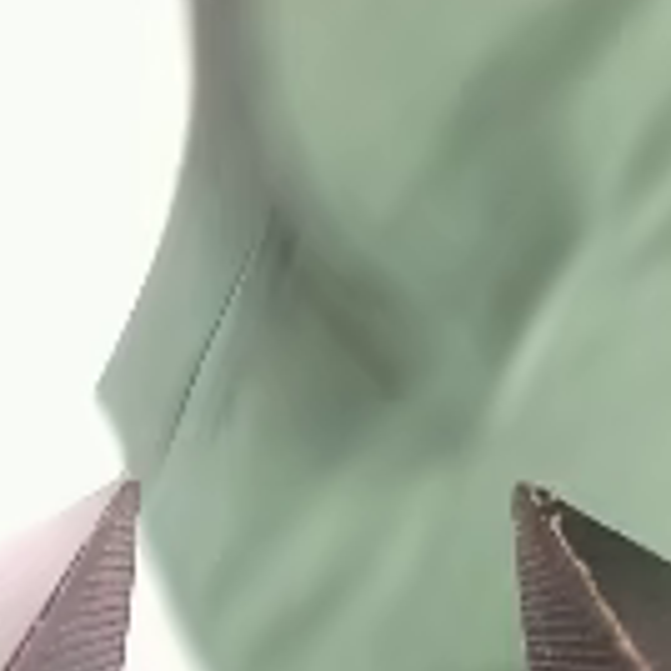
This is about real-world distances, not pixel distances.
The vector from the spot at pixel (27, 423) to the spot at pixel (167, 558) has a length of 2 inches.
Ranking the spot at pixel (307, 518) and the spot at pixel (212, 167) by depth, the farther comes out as the spot at pixel (307, 518).
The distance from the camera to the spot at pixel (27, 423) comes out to 10 inches.
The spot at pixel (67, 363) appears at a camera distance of 10 inches.
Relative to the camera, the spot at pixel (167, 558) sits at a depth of 12 inches.
